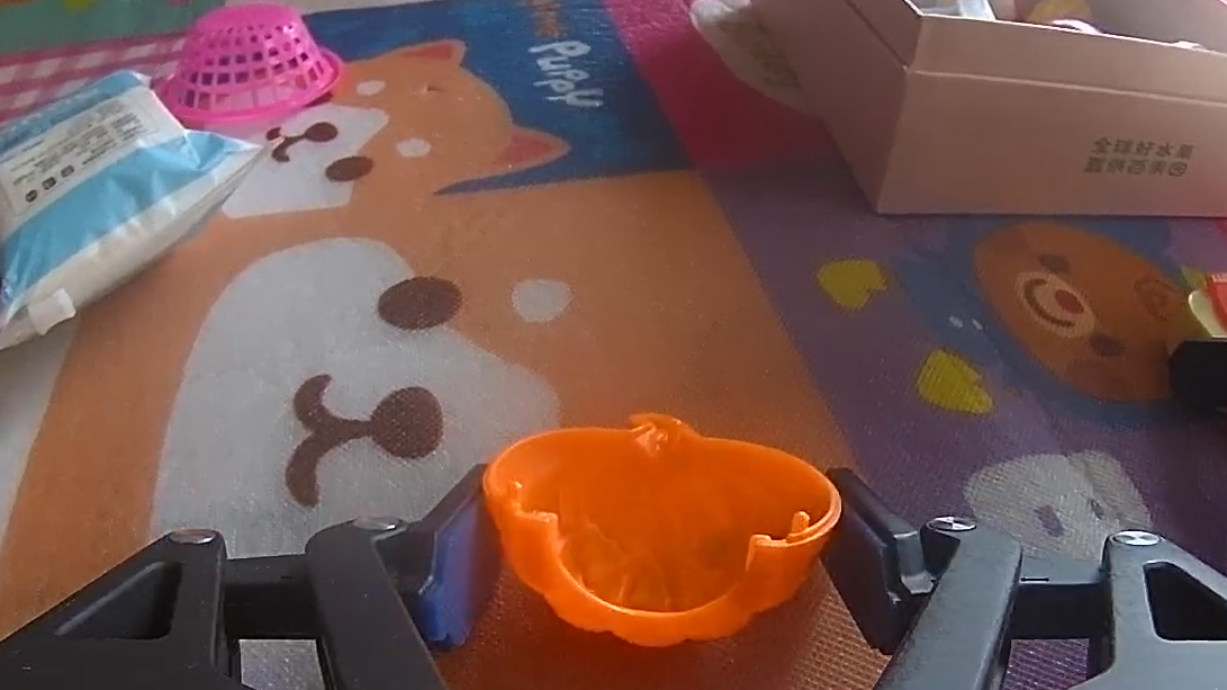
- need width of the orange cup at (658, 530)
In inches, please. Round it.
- 2 inches.
